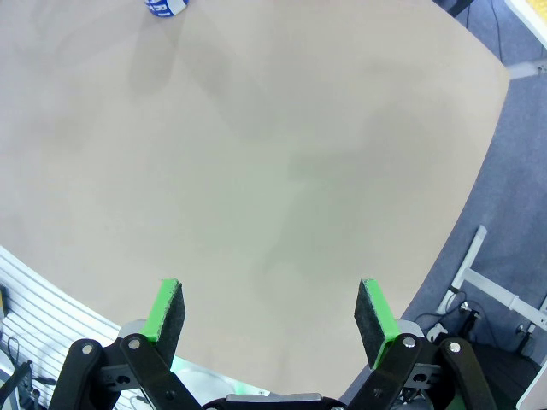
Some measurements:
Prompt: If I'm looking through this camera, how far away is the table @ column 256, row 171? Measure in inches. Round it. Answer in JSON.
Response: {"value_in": 14}

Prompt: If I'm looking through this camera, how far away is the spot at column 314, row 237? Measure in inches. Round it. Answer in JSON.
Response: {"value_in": 14}

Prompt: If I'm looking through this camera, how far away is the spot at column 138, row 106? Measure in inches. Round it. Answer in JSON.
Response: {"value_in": 13}

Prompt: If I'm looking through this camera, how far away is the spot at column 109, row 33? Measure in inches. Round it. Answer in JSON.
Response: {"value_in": 12}

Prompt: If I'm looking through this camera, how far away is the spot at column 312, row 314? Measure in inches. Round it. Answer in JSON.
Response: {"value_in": 15}

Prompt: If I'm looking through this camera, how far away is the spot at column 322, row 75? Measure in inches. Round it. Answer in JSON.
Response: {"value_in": 13}

